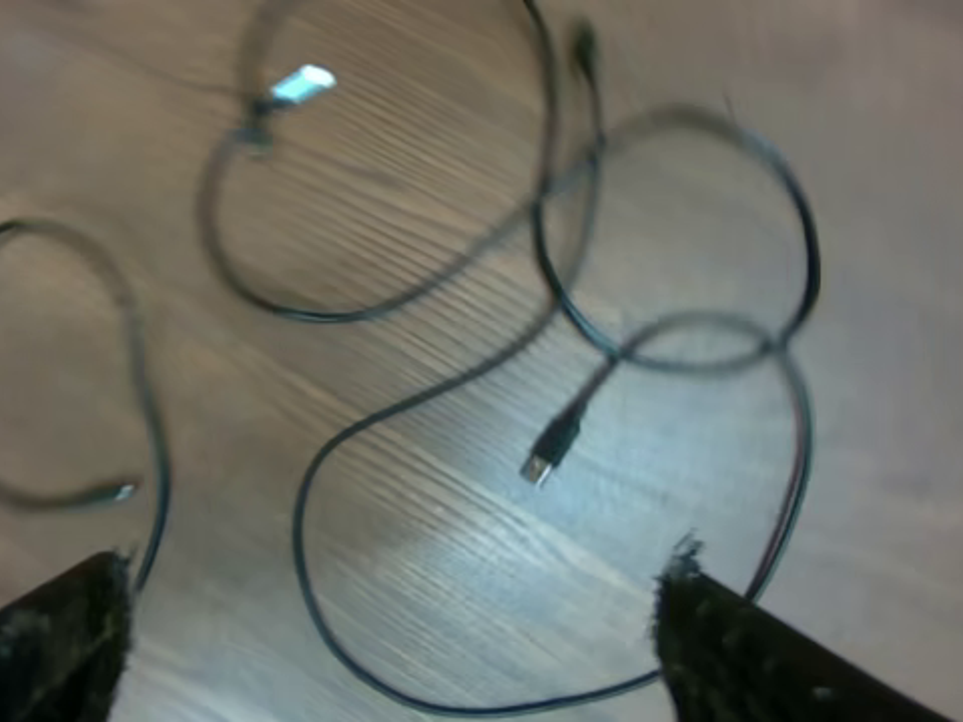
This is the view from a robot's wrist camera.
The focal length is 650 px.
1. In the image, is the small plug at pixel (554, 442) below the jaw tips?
No.
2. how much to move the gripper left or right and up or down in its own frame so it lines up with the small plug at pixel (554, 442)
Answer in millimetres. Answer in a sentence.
To line the gripper up with the small plug at pixel (554, 442) in its own frame, it should move 82 millimetres right and 124 millimetres down.
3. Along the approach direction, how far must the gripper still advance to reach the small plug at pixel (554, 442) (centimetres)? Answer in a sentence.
The remaining forward travel before the fingers are even with the small plug at pixel (554, 442) is 23.1 centimetres.
